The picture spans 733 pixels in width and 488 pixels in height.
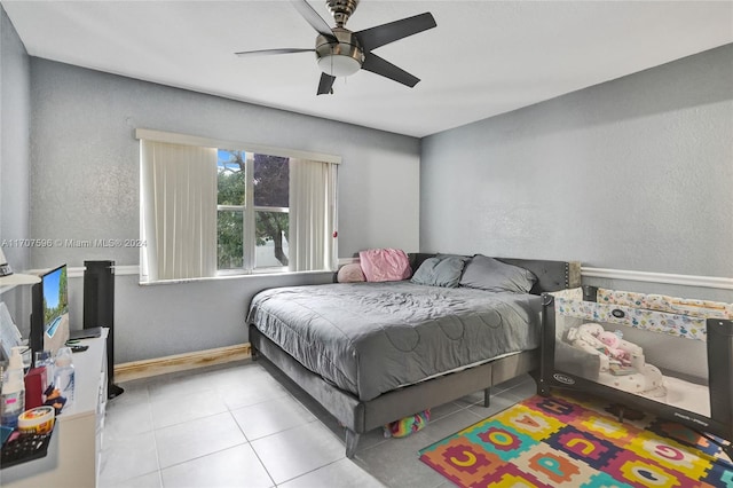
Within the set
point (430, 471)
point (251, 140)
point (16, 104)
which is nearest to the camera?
point (430, 471)

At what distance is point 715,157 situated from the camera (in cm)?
251

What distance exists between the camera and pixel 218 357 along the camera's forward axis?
3.37 metres

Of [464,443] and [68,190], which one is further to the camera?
[68,190]

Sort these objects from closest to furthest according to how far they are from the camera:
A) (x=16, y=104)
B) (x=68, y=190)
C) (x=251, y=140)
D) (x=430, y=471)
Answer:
(x=430, y=471) < (x=16, y=104) < (x=68, y=190) < (x=251, y=140)

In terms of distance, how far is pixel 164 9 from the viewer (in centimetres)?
209

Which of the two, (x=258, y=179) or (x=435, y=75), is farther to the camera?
(x=258, y=179)

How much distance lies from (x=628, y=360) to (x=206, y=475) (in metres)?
2.65

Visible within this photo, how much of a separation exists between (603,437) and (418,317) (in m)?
1.32

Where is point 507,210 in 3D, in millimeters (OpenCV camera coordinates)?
(1539, -368, 3850)

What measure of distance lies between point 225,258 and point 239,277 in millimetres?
259

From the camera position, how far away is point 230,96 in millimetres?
3424

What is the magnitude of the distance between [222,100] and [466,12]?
240 cm

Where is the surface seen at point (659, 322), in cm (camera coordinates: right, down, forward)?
(177, 47, 214)

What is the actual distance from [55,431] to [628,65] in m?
4.02

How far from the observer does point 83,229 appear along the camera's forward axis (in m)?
2.84

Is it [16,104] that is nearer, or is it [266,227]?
[16,104]

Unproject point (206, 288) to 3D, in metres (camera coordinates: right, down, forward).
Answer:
(-1.52, 0.42, 3.36)

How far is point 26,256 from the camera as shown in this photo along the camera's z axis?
2.53 m

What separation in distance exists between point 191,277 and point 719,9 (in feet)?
13.9

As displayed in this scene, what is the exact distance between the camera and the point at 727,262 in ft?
8.04

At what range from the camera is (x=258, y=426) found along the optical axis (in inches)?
89.5

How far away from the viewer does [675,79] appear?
2.69 meters
